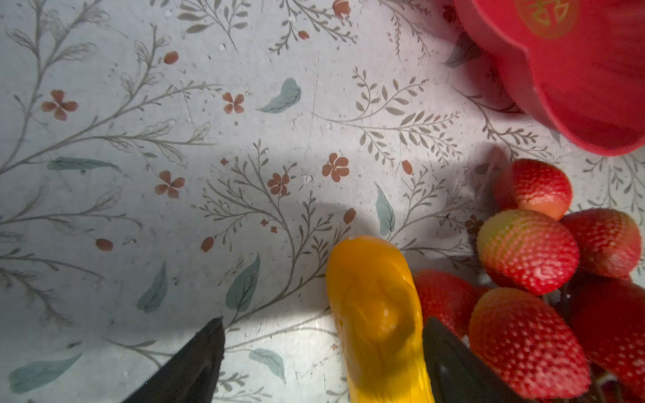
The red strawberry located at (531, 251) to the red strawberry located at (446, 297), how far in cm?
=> 4.2
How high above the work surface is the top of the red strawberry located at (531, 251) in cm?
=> 5.8
